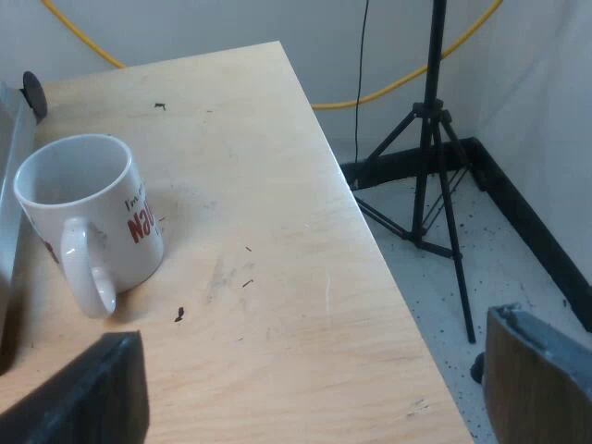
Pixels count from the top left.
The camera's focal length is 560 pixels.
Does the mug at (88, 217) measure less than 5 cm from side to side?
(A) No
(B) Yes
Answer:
A
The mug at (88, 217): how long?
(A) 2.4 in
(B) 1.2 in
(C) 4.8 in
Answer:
C
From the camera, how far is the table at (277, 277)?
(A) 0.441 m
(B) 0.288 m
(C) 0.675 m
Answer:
A
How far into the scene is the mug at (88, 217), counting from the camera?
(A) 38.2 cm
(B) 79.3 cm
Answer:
A
